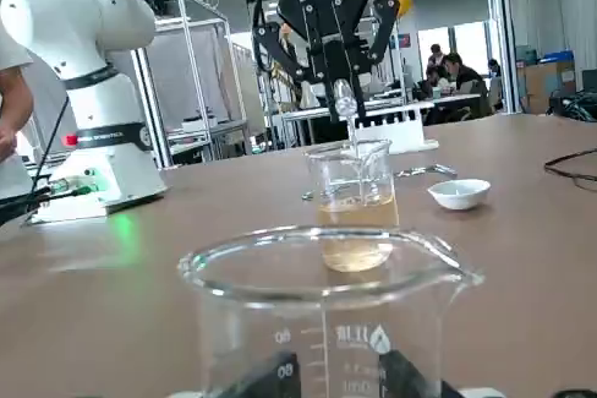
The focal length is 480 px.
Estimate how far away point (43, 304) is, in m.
0.43
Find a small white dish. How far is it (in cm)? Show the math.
Position in the image: (460, 194)
Edges: (432, 194), (486, 194)
Apparent size = 486 − 432 = 54 px
Actual size ≈ 5.7 cm
Depth = focal length × actual size ÷ apparent size = 480 × 5.7 ÷ 54 = 50.7 cm
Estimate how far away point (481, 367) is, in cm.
23.8
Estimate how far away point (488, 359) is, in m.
0.24
